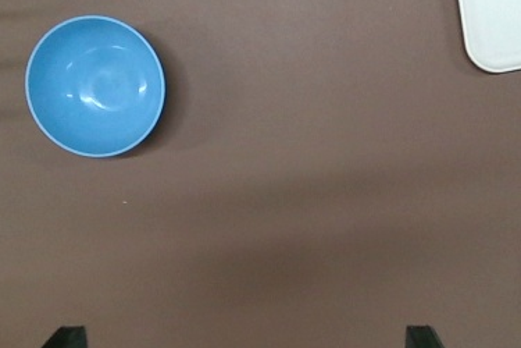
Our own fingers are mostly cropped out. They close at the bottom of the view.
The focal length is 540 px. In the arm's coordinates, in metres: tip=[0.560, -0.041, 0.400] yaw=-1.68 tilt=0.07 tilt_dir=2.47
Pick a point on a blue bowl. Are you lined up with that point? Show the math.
Blue bowl: pixel (93, 75)
Where the gripper would land: (286, 138)
Offset right in the picture ≈ -0.196 m
Offset up in the picture ≈ 0.069 m
Picture right, in the arm's axes = (cos(yaw), sin(yaw)) = (cos(-1.68), sin(-1.68)) = (-0.109, -0.994)
Picture up, in the arm's axes = (-sin(yaw), cos(yaw)) = (0.994, -0.109)
Move = offset right × picture right + offset up × picture up = -0.196 × (-0.109, -0.994) + 0.069 × (0.994, -0.109) = (0.090, 0.187) m
Goal = tip + move = (0.560, -0.041) + (0.090, 0.187) = (0.650, 0.146) m
Length of the move = √(0.090² + 0.187²) = 0.208 m
Lined up (within 0.02 m)? 0.208 ≥ 0.02, so no
